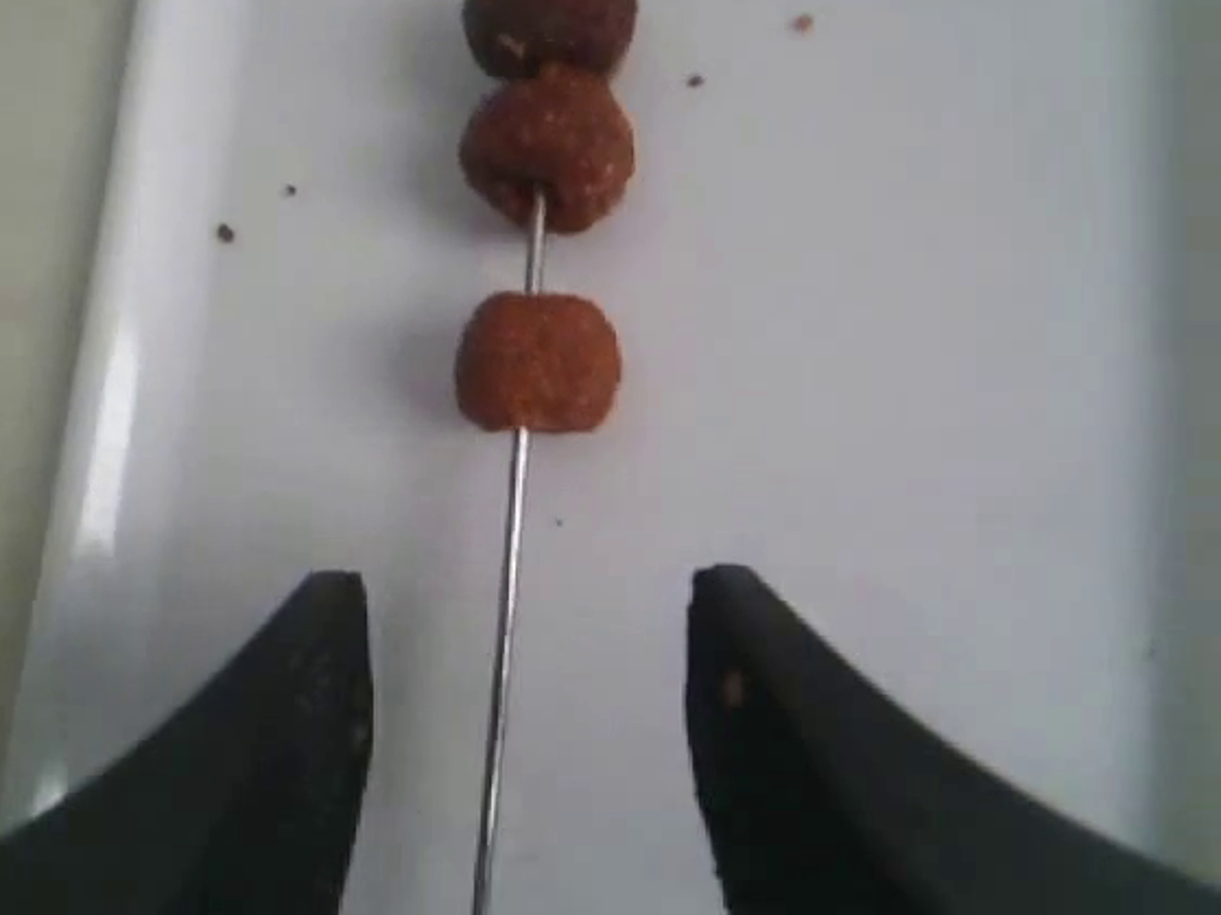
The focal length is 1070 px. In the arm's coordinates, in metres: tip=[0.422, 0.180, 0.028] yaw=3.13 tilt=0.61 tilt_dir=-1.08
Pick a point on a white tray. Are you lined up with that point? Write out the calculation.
White tray: at (883, 269)
Going straight down, the gripper lands at: (626, 620)
Error right in the picture ≈ 0.040 m
Error up in the picture ≈ 0.053 m
Picture right, in the arm's axes = (cos(yaw), sin(yaw)) = (cos(3.13), sin(3.13)) = (-1.000, 0.012)
Picture up, in the arm's axes = (-sin(yaw), cos(yaw)) = (-0.012, -1.000)
Move = error right * picture right + error up * picture up = 0.040 * (-1.000, 0.012) + 0.053 * (-0.012, -1.000) = (-0.041, -0.053) m
Target = tip + move = (0.422, 0.180) + (-0.041, -0.053) = (0.381, 0.127) m
Distance to move = sqrt((-0.041)^2 + (-0.053)^2) = 0.067 m
Lined up (within 0.02 m)? 0.067 >= 0.02, so no
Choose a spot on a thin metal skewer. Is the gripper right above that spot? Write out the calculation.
Thin metal skewer: at (538, 210)
Going straight down, the gripper lands at: (626, 620)
Error right in the picture ≈ -0.010 m
Error up in the picture ≈ 0.062 m
Picture right, in the arm's axes = (cos(yaw), sin(yaw)) = (cos(3.13), sin(3.13)) = (-1.000, 0.012)
Picture up, in the arm's axes = (-sin(yaw), cos(yaw)) = (-0.012, -1.000)
Move = error right * picture right + error up * picture up = -0.010 * (-1.000, 0.012) + 0.062 * (-0.012, -1.000) = (0.009, -0.062) m
Target = tip + move = (0.422, 0.180) + (0.009, -0.062) = (0.431, 0.118) m
Distance to move = sqrt(0.009^2 + (-0.062)^2) = 0.063 m
Lined up (within 0.02 m)? 0.063 >= 0.02, so no
